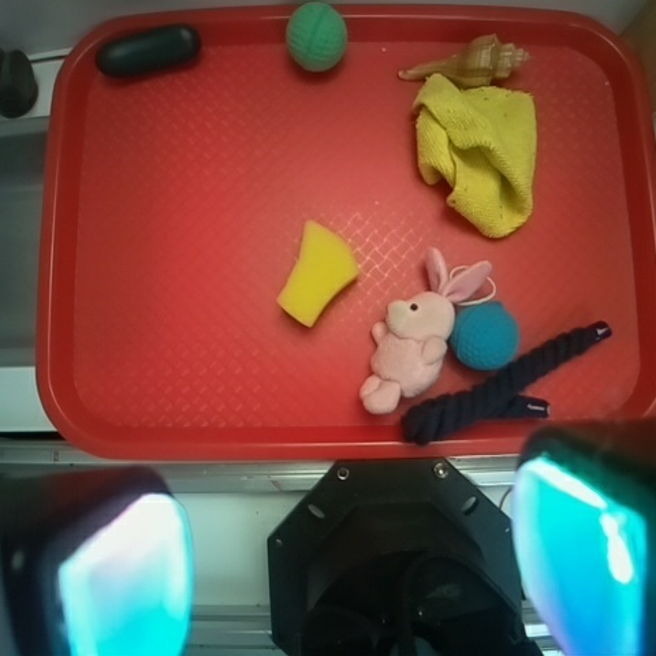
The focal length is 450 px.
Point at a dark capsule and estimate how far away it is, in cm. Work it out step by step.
Pixel: (148, 49)
Endpoints: (143, 32), (153, 73)
Size in pixels = sqrt((153 - 143)^2 + (73 - 32)^2) = 42 px
Actual size ≈ 2.7 cm
Distance from the camera = focal length * actual size / size in pixels = 450 * 2.7 / 42 = 28.9 cm
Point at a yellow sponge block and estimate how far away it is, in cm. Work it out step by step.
Pixel: (313, 275)
Endpoints: (296, 320), (338, 236)
Size in pixels = sqrt((338 - 296)^2 + (320 - 236)^2) = 94 px
Actual size ≈ 5.8 cm
Distance from the camera = focal length * actual size / size in pixels = 450 * 5.8 / 94 = 27.8 cm
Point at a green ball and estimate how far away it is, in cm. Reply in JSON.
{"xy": [317, 36], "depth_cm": 28.2}
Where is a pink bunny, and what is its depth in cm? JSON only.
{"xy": [414, 335], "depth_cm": 27.0}
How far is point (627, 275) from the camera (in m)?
0.300
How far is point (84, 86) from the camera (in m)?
0.298
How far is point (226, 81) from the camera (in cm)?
30.5
